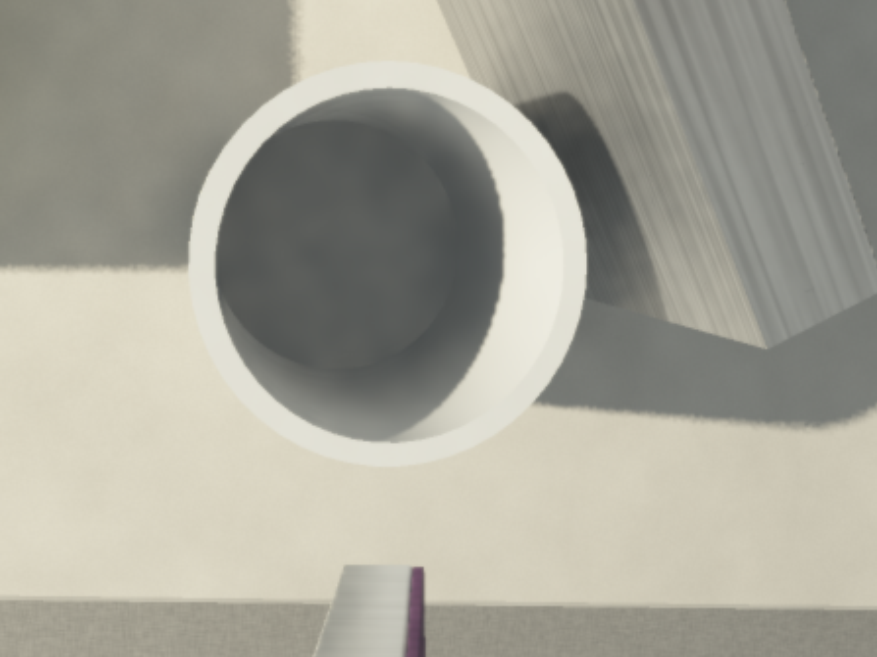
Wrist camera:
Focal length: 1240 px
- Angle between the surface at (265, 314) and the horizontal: 0 deg
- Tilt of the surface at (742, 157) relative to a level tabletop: 0 deg
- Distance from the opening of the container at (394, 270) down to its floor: 9.7 centimeters
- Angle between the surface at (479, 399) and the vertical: 0 deg
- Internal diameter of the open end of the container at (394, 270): 6.8 centimeters
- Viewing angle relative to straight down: 13 deg
